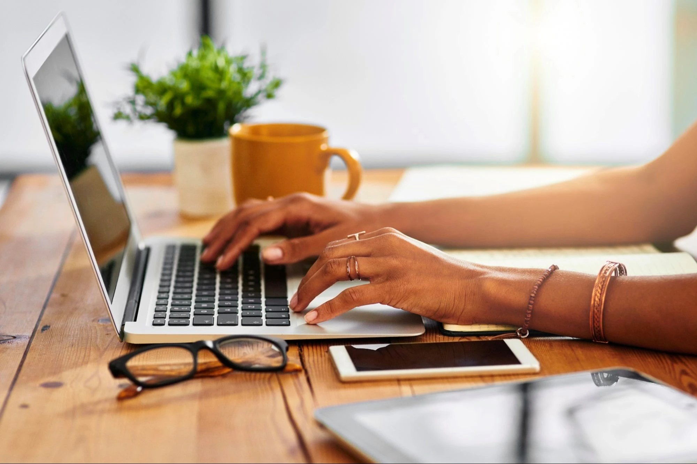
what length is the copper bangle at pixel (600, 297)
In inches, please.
2.3in
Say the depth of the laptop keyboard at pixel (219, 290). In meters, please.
0.898m
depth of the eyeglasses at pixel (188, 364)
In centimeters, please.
76.0cm
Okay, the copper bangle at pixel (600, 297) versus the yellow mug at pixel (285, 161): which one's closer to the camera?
the copper bangle
